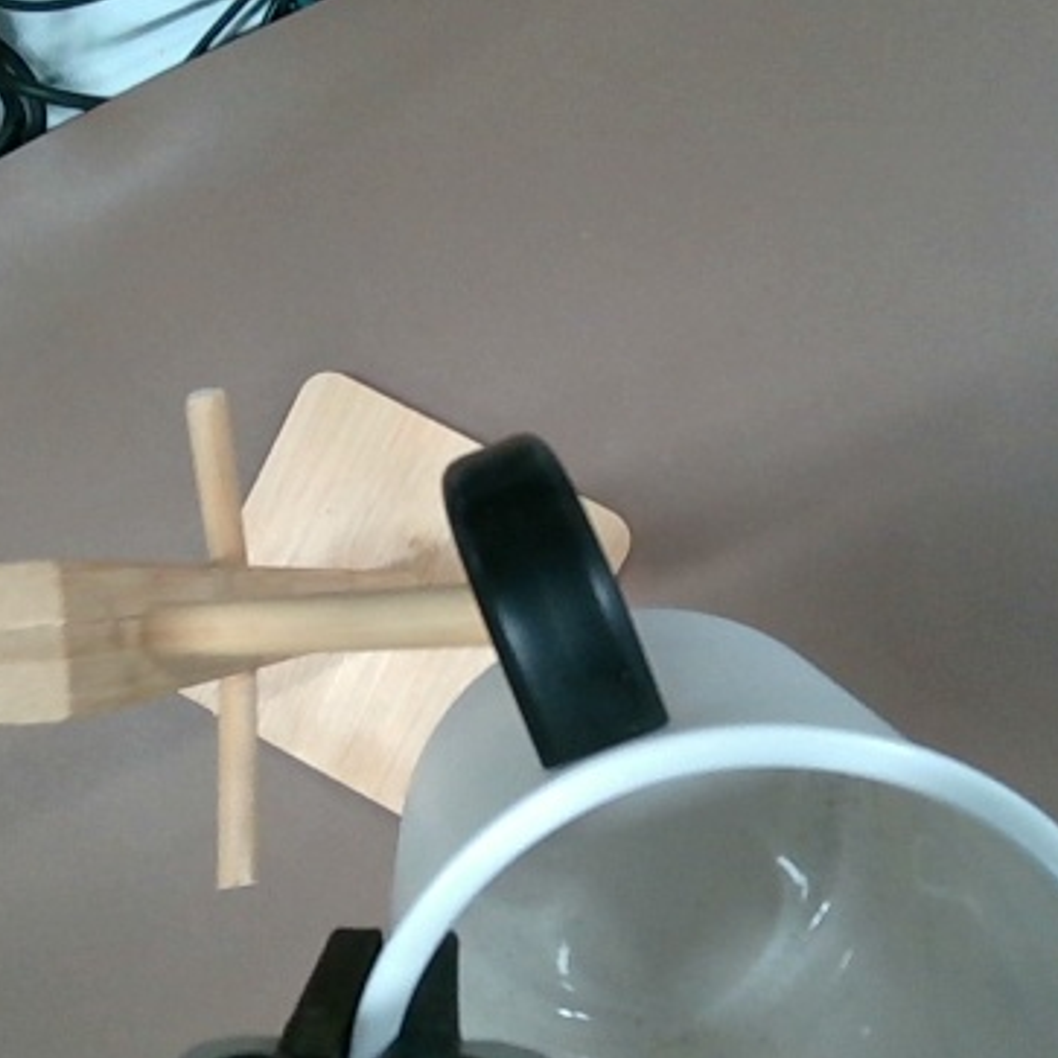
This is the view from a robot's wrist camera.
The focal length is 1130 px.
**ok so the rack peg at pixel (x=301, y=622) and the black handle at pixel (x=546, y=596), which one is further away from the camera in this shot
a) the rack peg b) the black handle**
a

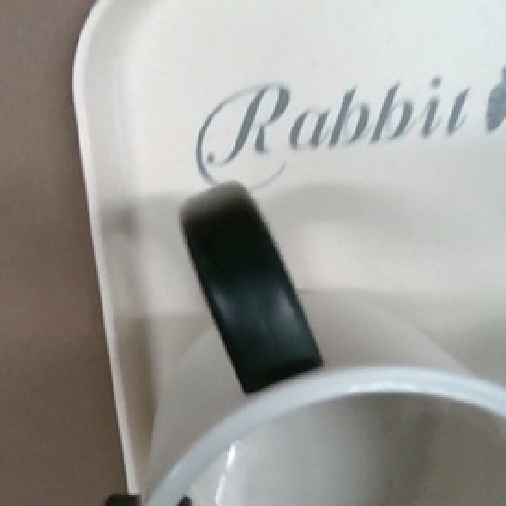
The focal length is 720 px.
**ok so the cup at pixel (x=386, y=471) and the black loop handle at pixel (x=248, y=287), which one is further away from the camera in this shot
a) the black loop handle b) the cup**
b

